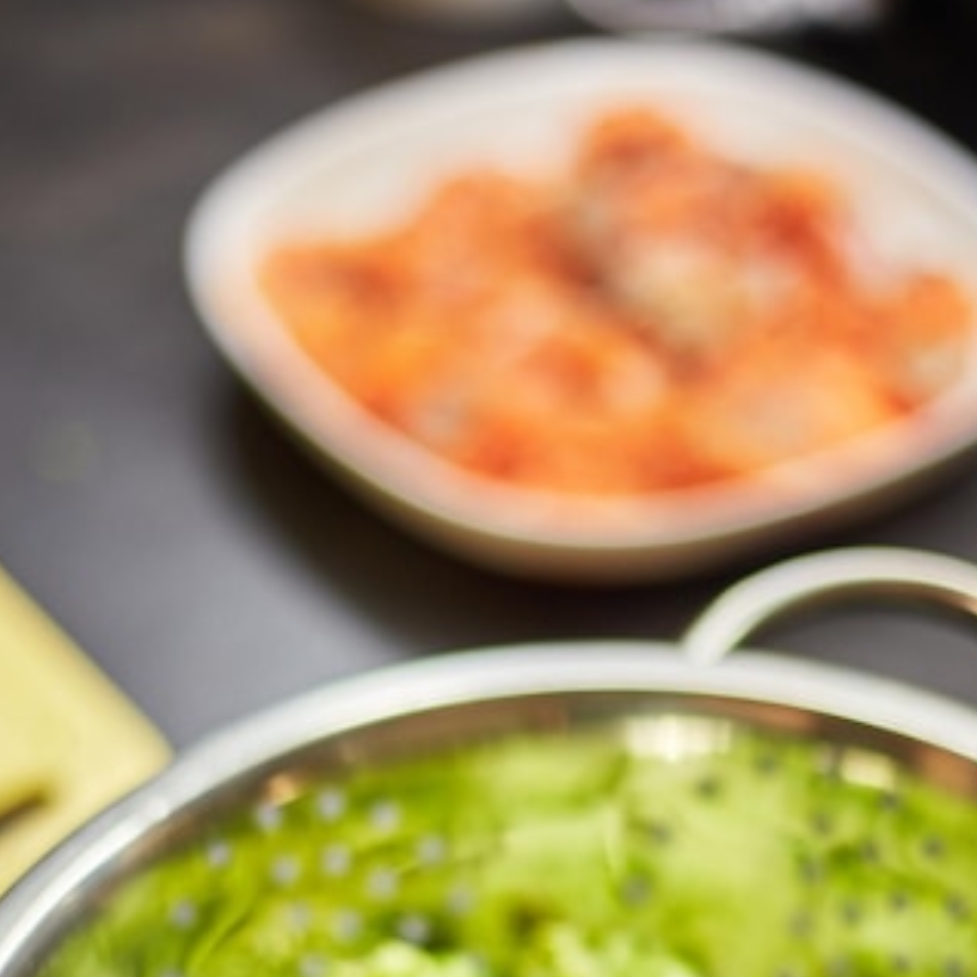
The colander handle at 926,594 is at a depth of 60.4 cm.
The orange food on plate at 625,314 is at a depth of 82.1 cm.
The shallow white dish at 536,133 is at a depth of 90.4 cm.
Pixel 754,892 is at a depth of 60.7 cm.
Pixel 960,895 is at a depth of 58.7 cm.
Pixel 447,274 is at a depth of 83.4 cm.
